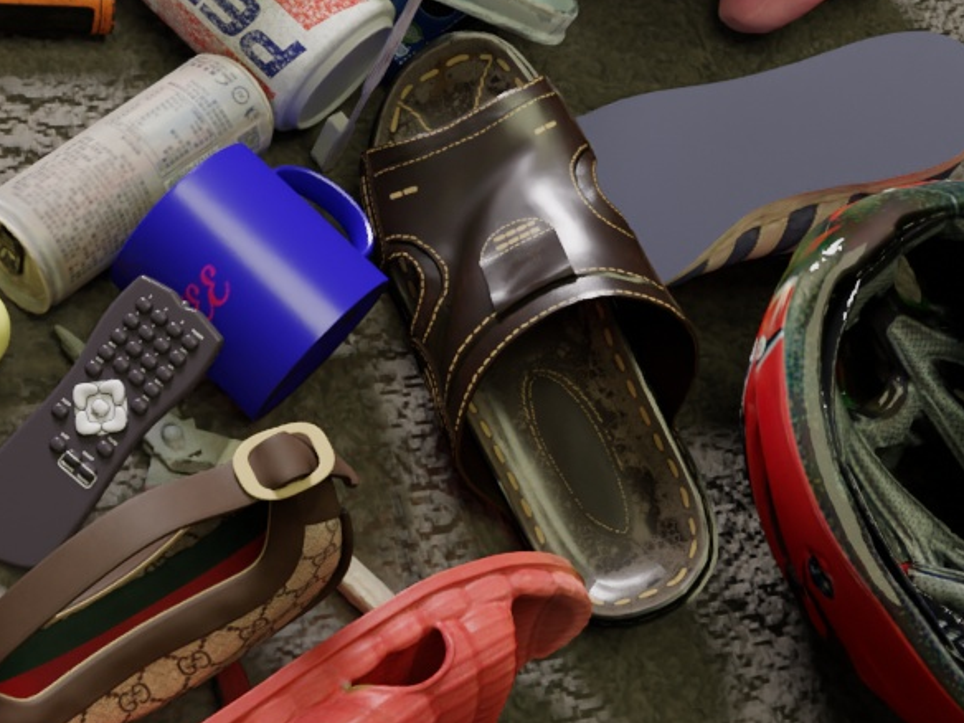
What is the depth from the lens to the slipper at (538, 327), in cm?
63.5
